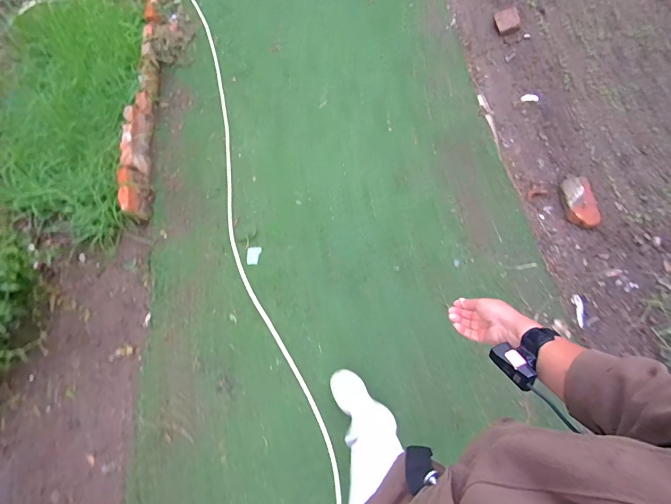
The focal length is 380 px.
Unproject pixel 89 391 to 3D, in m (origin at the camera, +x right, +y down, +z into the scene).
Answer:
(-0.897, 0.510, 1.475)

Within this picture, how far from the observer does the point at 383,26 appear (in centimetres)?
210.5

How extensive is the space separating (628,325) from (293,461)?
4.301ft

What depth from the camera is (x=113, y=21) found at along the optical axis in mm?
2002

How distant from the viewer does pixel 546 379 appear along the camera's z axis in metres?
0.528

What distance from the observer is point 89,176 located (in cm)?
166.3

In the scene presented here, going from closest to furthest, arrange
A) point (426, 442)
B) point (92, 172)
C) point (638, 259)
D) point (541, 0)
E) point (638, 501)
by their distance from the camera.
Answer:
point (638, 501) < point (426, 442) < point (638, 259) < point (92, 172) < point (541, 0)

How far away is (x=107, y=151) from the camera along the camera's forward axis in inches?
67.32

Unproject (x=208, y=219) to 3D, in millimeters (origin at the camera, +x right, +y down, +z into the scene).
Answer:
(-547, -144, 1715)

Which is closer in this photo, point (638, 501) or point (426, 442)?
point (638, 501)

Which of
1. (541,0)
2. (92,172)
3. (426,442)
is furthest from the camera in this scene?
(541,0)

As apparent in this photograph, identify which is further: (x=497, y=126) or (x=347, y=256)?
(x=497, y=126)

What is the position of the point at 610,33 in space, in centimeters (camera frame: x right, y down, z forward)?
(145.5, -115.6, 193.2)

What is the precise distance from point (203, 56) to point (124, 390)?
164.9 cm

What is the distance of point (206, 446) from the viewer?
1.357m

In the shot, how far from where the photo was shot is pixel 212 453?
4.415 ft

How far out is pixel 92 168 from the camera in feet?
5.527

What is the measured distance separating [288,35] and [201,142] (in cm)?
82.3

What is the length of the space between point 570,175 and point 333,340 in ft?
3.979

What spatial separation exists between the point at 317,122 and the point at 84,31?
126.5 centimetres

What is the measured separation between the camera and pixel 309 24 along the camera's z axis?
2159 millimetres

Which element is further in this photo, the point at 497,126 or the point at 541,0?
the point at 541,0

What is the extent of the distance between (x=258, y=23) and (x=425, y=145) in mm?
1231
